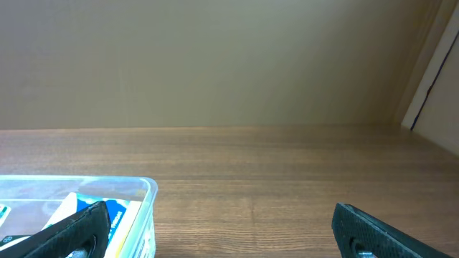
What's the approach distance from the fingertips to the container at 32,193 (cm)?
13.9cm
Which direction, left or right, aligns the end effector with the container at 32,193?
left
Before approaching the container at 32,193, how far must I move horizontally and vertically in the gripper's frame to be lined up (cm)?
left by 22.8cm; down by 11.0cm
